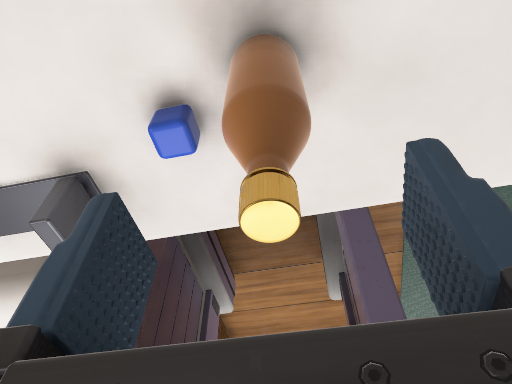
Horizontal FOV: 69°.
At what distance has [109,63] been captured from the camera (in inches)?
11.07

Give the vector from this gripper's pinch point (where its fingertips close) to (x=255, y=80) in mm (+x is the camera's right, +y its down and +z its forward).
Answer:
(-3, -67, 70)

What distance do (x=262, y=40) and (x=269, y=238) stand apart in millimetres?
156

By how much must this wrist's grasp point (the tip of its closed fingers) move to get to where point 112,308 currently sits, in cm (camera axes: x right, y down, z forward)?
(-4.7, 2.9, -1.9)

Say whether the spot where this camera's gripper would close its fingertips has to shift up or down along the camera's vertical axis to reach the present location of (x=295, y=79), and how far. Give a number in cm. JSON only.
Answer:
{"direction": "up", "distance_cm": 7.2}

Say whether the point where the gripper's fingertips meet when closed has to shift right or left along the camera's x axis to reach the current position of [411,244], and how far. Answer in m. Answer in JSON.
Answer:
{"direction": "right", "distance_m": 0.049}

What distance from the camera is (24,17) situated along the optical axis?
261 mm

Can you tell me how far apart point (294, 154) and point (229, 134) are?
3.8 centimetres

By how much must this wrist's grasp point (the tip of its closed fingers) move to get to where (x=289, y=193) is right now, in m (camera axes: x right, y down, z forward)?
(0.011, -0.006, 0.019)

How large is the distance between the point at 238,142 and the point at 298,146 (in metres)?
0.031

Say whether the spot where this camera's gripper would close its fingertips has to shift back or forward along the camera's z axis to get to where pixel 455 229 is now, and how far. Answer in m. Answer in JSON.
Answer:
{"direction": "back", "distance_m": 0.047}

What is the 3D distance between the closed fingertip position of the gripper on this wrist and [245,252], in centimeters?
138.4

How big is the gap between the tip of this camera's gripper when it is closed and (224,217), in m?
0.255

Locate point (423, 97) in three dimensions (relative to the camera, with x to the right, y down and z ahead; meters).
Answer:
(0.135, -0.076, 0.298)

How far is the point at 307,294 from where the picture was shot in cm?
167.2

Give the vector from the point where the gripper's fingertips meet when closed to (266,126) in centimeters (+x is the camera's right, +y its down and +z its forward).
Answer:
(0.2, -3.8, 5.0)

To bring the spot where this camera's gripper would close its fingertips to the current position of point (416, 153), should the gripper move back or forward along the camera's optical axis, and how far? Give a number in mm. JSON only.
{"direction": "back", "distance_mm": 24}

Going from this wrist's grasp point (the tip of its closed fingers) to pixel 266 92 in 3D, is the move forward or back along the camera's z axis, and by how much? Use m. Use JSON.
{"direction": "forward", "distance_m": 0.061}

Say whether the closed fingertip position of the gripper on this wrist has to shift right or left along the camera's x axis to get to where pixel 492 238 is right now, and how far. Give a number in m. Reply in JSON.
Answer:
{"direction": "right", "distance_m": 0.047}

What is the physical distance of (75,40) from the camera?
0.270m
